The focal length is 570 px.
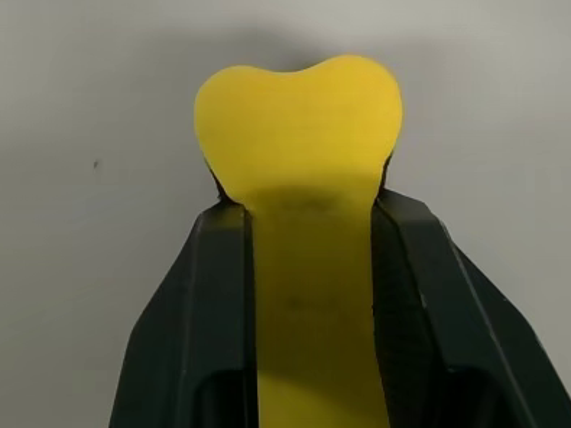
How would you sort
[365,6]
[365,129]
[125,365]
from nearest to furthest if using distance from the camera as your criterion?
[125,365], [365,129], [365,6]

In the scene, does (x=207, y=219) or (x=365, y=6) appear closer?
(x=207, y=219)

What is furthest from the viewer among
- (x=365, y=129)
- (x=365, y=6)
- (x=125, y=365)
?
(x=365, y=6)

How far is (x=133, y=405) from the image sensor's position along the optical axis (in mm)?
62

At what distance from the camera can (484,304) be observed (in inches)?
2.71

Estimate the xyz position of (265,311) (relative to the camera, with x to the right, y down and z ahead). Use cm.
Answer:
(-0.3, 1.5, 8.7)

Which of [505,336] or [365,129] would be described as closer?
[505,336]

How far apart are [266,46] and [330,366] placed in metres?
0.072

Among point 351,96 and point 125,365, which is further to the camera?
point 351,96

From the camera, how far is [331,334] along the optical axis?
8.9 cm

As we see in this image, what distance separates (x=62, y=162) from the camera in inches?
4.86

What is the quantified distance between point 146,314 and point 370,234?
37 millimetres

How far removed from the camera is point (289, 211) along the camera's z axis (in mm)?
88

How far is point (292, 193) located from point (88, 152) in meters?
0.058

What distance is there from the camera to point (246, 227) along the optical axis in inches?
3.18

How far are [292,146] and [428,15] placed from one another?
0.207 feet

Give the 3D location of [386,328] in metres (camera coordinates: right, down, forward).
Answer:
(0.014, 0.016, 0.083)

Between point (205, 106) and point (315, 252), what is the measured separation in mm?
30

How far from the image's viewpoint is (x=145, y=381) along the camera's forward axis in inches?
2.49

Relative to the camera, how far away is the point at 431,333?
67mm

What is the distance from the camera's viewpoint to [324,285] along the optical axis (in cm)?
8.9

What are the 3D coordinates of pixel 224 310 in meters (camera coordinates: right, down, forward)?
(-0.007, 0.011, 0.067)
